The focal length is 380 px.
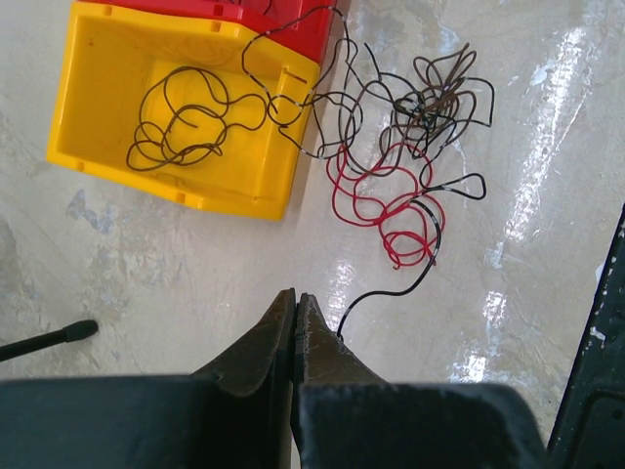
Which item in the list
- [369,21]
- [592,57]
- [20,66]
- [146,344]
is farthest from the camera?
[20,66]

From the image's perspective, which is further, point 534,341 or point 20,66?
point 20,66

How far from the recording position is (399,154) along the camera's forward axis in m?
0.291

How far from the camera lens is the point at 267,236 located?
1.064 ft

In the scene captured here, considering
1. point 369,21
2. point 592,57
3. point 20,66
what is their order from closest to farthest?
1. point 592,57
2. point 369,21
3. point 20,66

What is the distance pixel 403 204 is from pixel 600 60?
0.526ft

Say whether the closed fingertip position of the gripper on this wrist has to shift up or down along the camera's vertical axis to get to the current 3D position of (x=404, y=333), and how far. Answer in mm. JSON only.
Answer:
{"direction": "down", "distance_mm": 51}

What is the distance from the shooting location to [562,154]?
262mm

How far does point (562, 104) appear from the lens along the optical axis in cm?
26.0

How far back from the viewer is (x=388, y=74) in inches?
11.44

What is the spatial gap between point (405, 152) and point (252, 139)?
0.126 meters

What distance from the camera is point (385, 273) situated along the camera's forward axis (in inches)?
11.79

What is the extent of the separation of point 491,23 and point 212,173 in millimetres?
245

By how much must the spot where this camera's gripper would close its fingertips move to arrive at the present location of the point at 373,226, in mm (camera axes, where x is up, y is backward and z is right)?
(33, -152, 51)

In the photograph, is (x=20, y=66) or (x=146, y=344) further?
(x=20, y=66)

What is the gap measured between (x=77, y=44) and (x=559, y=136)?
35.1 cm

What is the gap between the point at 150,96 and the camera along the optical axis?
0.340m

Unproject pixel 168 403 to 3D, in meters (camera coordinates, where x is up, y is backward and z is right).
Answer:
(-0.014, -0.032, -0.013)

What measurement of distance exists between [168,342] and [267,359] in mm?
311

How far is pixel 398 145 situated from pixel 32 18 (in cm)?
39.0

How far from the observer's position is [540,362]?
10.74 inches

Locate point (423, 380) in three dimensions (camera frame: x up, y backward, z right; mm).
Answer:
(-111, -296, 82)

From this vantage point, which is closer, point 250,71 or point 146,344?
point 250,71

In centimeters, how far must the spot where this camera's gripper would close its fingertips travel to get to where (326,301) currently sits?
16.8

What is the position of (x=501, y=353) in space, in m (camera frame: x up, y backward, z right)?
(-0.086, -0.280, 0.135)

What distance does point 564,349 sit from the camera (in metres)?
0.268

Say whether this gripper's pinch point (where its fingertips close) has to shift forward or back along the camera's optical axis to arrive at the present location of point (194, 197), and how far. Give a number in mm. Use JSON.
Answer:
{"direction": "forward", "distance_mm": 104}
